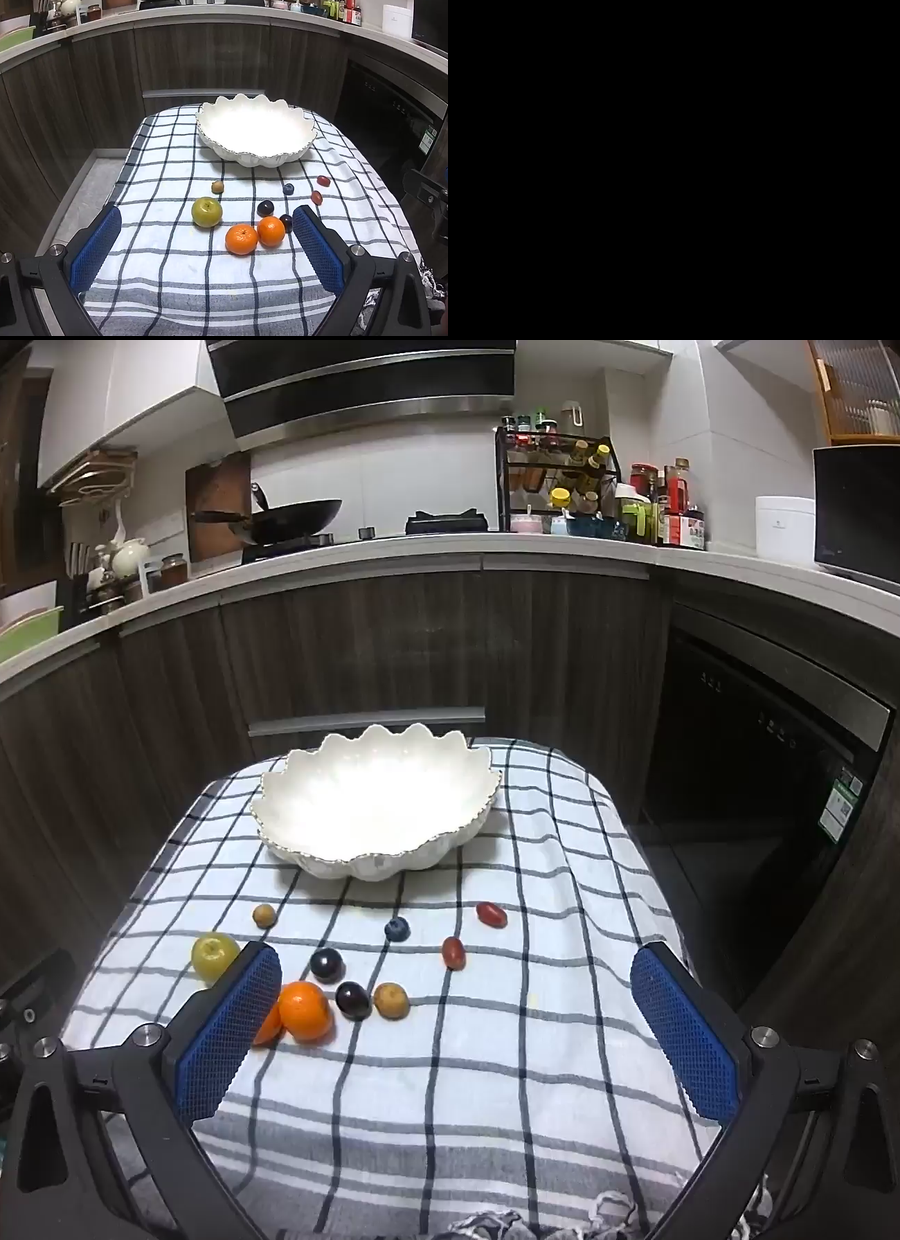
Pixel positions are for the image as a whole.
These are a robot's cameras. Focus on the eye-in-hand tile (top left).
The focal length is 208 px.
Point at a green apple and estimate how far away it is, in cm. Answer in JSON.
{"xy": [207, 212], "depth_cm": 29.2}
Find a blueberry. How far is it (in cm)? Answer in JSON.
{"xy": [288, 188], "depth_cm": 36.0}
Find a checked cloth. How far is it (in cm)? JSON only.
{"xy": [175, 282], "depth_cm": 23.4}
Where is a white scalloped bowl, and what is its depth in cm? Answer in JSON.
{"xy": [256, 133], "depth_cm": 53.0}
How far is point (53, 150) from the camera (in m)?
0.76
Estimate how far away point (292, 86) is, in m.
0.91
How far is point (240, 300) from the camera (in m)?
0.21
